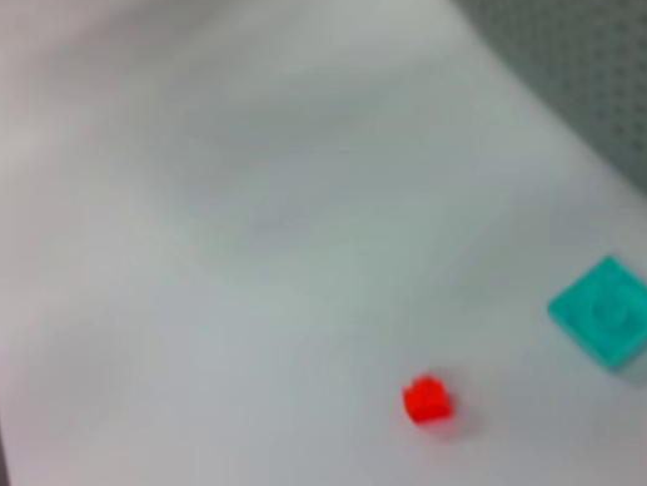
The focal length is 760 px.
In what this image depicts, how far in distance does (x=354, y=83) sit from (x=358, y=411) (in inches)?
7.48

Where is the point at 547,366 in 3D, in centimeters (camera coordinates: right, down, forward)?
(8.7, 4.8, 29.1)

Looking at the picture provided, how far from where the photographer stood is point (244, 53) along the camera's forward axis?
0.469 meters

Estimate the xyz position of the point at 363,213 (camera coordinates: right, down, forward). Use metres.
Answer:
(0.019, -0.014, 0.362)

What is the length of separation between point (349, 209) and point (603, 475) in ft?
0.546

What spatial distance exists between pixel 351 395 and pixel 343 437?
1.8 centimetres

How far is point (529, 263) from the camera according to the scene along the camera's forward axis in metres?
0.318

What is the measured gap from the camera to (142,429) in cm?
33.7

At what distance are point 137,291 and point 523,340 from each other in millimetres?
192

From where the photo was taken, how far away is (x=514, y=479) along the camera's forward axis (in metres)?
0.272

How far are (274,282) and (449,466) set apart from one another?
0.397ft

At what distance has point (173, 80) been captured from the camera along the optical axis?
477mm

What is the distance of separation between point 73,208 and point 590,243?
0.279 m

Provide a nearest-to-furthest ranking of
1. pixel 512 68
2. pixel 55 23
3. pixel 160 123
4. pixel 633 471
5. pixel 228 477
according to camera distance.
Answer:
pixel 633 471 → pixel 228 477 → pixel 512 68 → pixel 160 123 → pixel 55 23

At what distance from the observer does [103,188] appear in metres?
0.436

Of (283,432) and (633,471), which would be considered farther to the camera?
(283,432)

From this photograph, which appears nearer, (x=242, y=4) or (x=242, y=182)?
(x=242, y=182)

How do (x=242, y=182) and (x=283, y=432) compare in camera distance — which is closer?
(x=283, y=432)

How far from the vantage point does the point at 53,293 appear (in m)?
0.401

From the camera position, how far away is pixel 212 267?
37.5 cm

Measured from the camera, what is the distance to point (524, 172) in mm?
345

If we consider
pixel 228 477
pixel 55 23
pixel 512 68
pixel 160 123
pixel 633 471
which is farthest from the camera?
pixel 55 23

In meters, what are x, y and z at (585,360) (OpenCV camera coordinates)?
(0.101, 0.045, 0.288)
